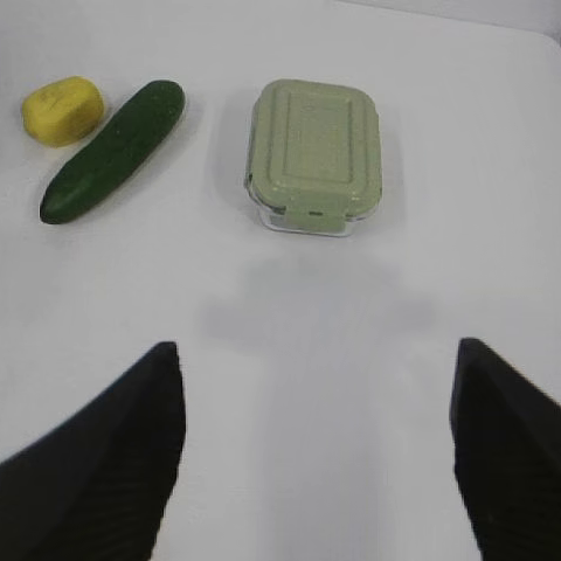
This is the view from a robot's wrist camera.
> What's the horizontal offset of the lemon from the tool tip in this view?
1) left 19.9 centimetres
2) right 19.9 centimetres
1
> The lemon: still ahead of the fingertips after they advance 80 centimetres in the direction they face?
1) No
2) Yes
1
